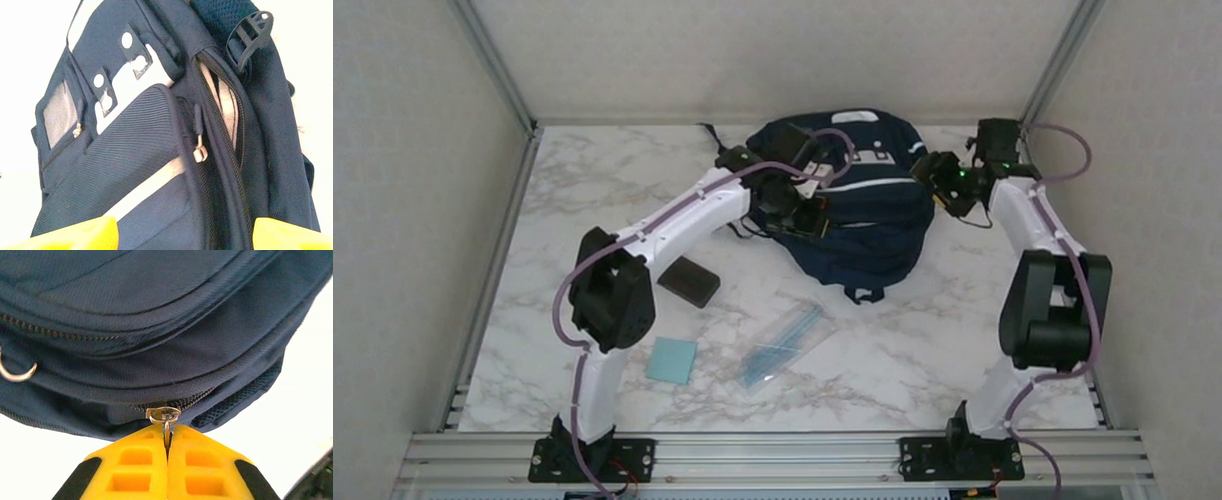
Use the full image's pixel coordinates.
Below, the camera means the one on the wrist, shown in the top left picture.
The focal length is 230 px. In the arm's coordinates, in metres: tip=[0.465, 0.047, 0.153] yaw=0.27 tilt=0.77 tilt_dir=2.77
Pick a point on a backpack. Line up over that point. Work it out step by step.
Backpack: pixel (144, 174)
Spot straight below the gripper: (242, 195)
Error right in the image ~ -0.074 m
Error up in the image ~ 0.006 m
Image right, in the arm's axes = (cos(yaw), sin(yaw)) = (cos(0.27), sin(0.27)) = (0.964, 0.267)
Image up, in the arm's axes = (-sin(yaw), cos(yaw)) = (-0.267, 0.964)
Move = error right * image right + error up * image up = -0.074 * (0.964, 0.267) + 0.006 * (-0.267, 0.964) = (-0.073, -0.014) m
Target = tip + move = (0.465, 0.047) + (-0.073, -0.014) = (0.392, 0.033) m
Length of the move = sqrt((-0.073)**2 + (-0.014)**2) = 0.074 m
Lined up before moving (within 0.02 m)? 0.074 >= 0.02, so no
